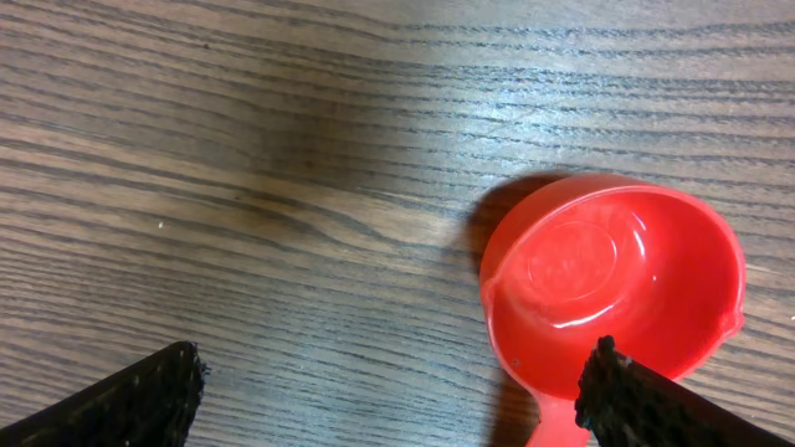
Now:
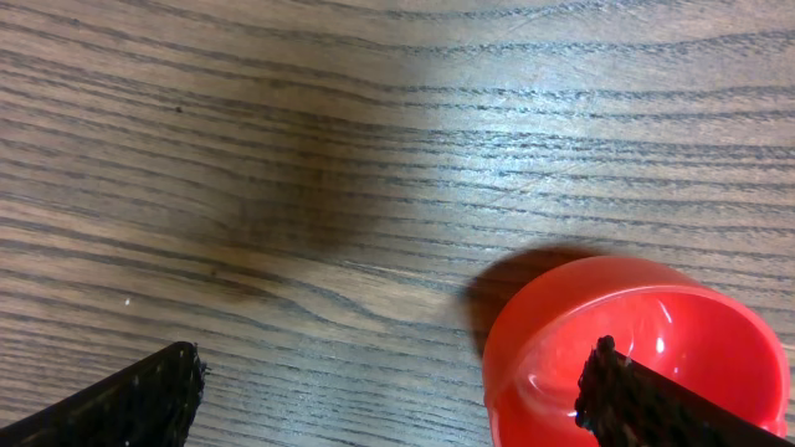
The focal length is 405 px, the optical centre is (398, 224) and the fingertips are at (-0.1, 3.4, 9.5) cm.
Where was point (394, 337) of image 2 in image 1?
[401, 257]
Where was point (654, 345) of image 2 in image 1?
[632, 254]
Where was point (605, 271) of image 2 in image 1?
[588, 183]
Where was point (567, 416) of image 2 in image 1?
[553, 328]
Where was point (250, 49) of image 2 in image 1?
out of view
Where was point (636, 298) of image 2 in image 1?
[613, 207]
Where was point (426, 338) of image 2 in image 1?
[429, 258]
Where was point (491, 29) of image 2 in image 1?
out of view
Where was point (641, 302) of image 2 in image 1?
[618, 212]
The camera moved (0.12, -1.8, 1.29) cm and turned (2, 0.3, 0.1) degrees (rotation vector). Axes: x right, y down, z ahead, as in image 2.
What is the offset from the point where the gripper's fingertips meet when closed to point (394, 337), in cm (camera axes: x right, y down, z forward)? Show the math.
Match in image 1: (401, 257)
Lens distortion: small
Without the rotation = (401, 257) rotated by (-2, -0.3, -0.1) degrees = (399, 271)
Parallax in y = 271 − 337 = -66 px
Pixels from centre = 271 − 224 = 47 px
Depth = (focal length × move down − pixels from centre × move ahead) / parallax = (405 × (-1.8) − 47 × 1.29) / (-66) = (-729 − 60.63) / (-66) = -789.63 / (-66) = 12.0 cm
Right of the camera = (x − centre x) × depth / focal length = (394 − 398) × 12.0 / 405 = -0.1 cm
Down from the camera = (y − centre y) × depth / focal length = (337 − 224) × 12.0 / 405 = 3.3 cm
Offset = (right, down, depth) − fingertips = (-0.1, 3.3, 12.0) − (-0.1, 3.4, 9.5) = (0.0, -0.1, 2.5) cm
Is that point where the fingertips would close? no
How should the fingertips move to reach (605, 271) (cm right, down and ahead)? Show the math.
Match in image 1: (588, 183)
Lens distortion: small
Without the rotation = (588, 183) rotated by (-2, -0.3, -0.1) degrees = (585, 197)
Parallax in y = 197 − 271 = -74 px
Pixels from centre = 197 − 224 = -27 px
Depth = (focal length × move down − pixels from centre × move ahead) / parallax = (405 × (-1.8) − (-27) × 1.29) / (-74) = (-729 − (-34.83)) / (-74) = -694.17 / (-74) = 9.4 cm
Right of the camera = (x − centre x) × depth / focal length = (605 − 398) × 9.4 / 405 = 4.8 cm
Down from the camera = (y − centre y) × depth / focal length = (271 − 224) × 9.4 / 405 = 1.1 cm
Offset = (right, down, depth) − fingertips = (4.8, 1.1, 9.4) − (-0.1, 3.4, 9.5) = (4.9, -2.3, -0.1) cm
Is that point where the fingertips would close? no
